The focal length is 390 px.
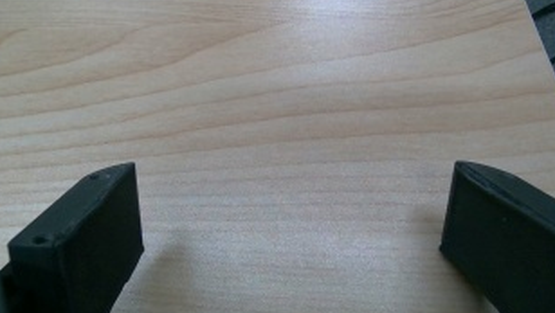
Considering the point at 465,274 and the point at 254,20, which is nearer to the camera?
the point at 465,274

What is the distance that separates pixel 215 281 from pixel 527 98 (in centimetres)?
11.0

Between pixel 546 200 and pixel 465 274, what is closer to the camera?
pixel 546 200

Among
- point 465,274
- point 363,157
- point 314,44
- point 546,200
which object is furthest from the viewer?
point 314,44

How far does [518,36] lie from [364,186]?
8.0 centimetres

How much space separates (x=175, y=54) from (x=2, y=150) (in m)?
0.067

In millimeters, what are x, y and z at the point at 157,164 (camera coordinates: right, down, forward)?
(-37, 3, 121)

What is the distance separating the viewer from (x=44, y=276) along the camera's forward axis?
0.195ft

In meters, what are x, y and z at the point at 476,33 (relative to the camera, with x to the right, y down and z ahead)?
(0.070, -0.043, 0.140)

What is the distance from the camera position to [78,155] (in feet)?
0.407

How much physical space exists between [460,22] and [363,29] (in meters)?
0.034

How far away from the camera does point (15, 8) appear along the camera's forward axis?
165 mm

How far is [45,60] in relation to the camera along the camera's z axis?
0.484 ft

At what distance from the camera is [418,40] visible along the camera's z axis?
0.460 ft

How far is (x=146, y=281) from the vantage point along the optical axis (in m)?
0.103

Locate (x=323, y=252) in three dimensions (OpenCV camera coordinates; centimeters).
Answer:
(1.2, 2.6, 10.4)

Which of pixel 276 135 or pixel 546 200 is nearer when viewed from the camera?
pixel 546 200

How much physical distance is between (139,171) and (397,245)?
3.09 inches

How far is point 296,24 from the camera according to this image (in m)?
0.148

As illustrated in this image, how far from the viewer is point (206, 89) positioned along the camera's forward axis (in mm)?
135

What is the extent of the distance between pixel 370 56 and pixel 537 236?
0.087m

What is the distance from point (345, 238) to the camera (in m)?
0.106

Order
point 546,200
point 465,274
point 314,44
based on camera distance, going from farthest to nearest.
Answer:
point 314,44, point 465,274, point 546,200
